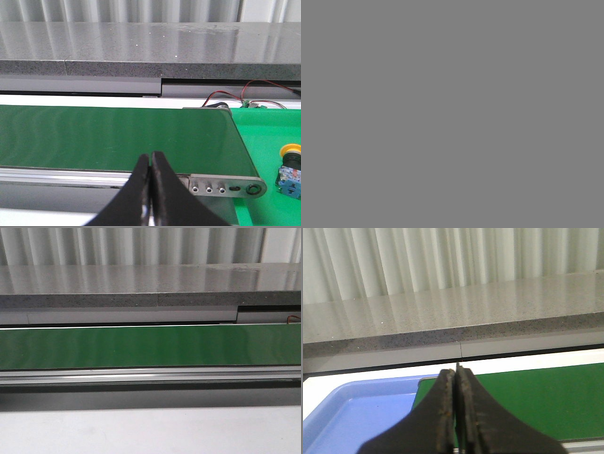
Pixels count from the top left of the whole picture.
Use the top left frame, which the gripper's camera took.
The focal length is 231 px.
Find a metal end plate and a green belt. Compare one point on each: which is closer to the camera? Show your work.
Metal end plate: at (226, 186), depth ≈ 25.2 cm
Green belt: at (117, 136), depth ≈ 31.9 cm
Depths: 25.2 < 31.9
Closer: metal end plate
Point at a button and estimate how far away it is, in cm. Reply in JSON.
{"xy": [289, 170], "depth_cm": 31.1}
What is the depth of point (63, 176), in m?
0.265
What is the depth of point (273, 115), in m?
0.446
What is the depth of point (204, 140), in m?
0.309
